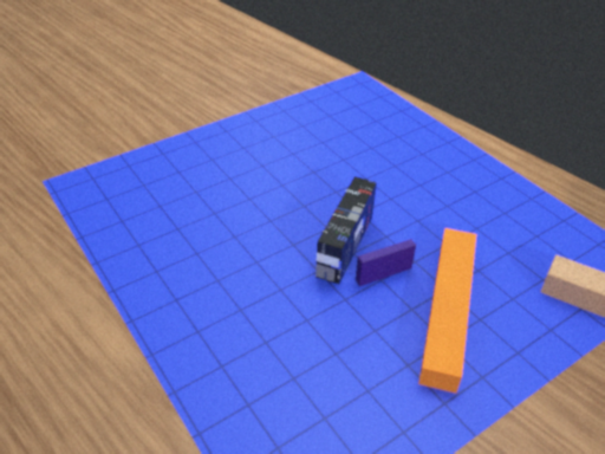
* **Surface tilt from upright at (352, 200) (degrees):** 90
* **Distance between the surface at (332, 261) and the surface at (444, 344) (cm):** 11.2
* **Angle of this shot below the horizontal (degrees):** 43
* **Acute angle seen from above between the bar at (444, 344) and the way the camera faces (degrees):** 15
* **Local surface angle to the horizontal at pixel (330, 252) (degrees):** 89
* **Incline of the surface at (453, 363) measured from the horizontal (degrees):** 0
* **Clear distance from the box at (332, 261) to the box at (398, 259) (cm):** 1.0
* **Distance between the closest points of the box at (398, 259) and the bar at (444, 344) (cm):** 2.1
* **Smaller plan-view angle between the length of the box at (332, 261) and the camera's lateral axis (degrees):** 67
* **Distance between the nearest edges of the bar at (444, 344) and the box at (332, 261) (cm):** 6.9
